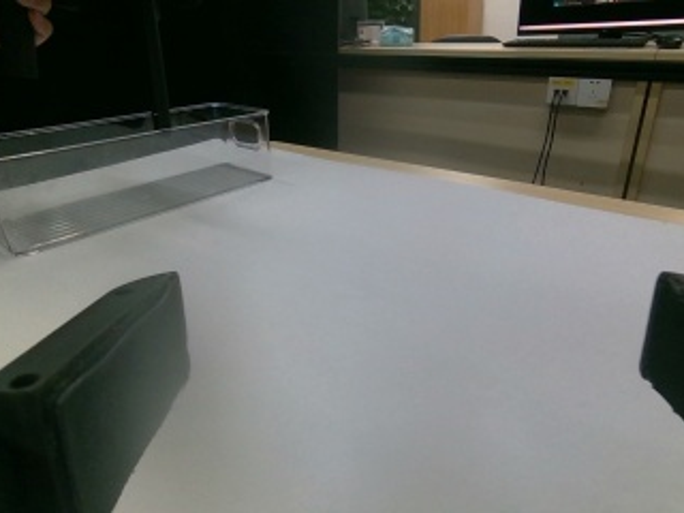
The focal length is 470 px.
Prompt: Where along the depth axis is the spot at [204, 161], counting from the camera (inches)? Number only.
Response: 18.0

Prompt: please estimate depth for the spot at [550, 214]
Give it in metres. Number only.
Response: 0.390

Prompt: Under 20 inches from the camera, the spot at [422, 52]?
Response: no

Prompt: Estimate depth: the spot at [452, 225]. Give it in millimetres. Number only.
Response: 381

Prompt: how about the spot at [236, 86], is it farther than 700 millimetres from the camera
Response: yes

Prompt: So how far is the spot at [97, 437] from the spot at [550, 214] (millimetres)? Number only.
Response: 395

